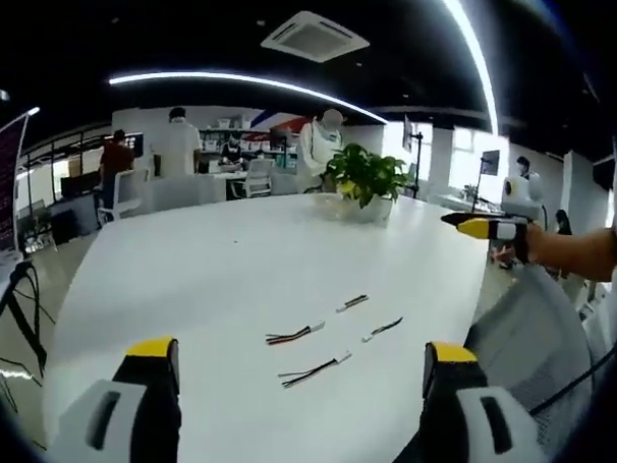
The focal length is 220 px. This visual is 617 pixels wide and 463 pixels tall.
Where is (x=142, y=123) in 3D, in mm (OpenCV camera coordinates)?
(-4037, -2737, 3577)

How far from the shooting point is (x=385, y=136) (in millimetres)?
5729

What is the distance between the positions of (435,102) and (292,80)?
10.953 feet

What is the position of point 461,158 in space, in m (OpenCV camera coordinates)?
(3.912, -1.941, 4.244)

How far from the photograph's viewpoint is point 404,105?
444.3 cm

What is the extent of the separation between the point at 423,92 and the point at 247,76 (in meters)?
3.691

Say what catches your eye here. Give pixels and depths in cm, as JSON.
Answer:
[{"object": "white desk", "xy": [236, 266], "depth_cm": 46.9}]

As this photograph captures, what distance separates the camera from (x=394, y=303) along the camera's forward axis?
368 millimetres

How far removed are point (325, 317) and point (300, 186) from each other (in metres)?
1.575

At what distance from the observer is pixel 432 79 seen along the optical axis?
2.835 metres

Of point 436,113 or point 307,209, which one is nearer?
point 307,209

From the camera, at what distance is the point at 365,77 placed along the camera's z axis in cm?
357.3

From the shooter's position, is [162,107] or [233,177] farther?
[162,107]

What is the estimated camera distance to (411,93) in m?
3.699

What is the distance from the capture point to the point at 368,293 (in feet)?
1.311

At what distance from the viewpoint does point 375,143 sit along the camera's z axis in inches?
236.76

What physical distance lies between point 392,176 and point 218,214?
75.9cm

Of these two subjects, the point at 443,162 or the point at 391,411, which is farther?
the point at 443,162
